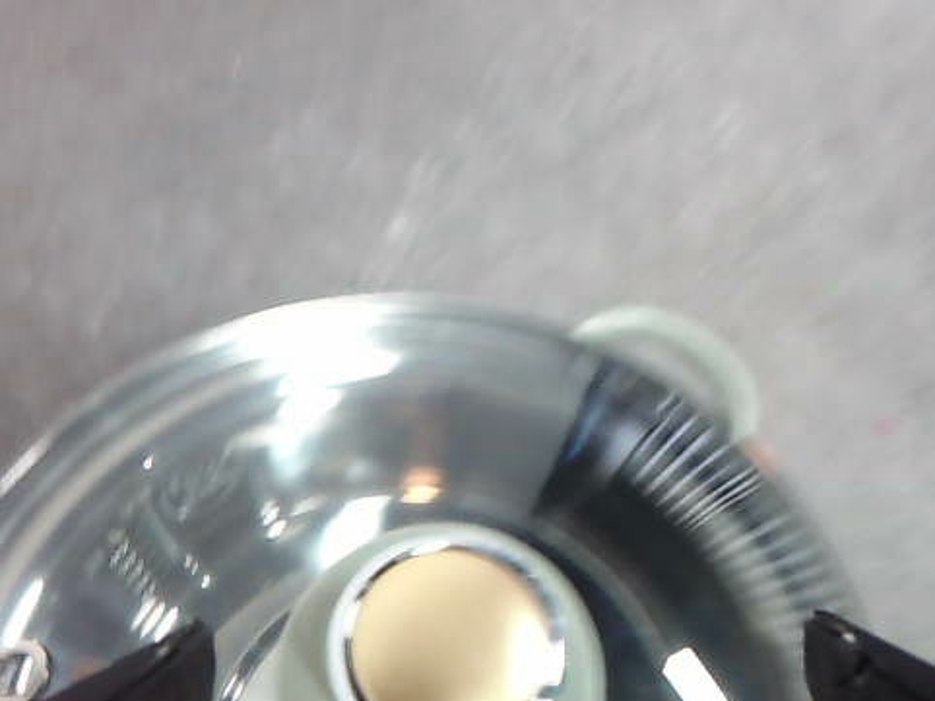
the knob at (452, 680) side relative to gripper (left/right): Left
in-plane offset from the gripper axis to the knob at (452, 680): Left 1.1 cm, then down 2.6 cm
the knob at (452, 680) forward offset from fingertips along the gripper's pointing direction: 2.9 cm
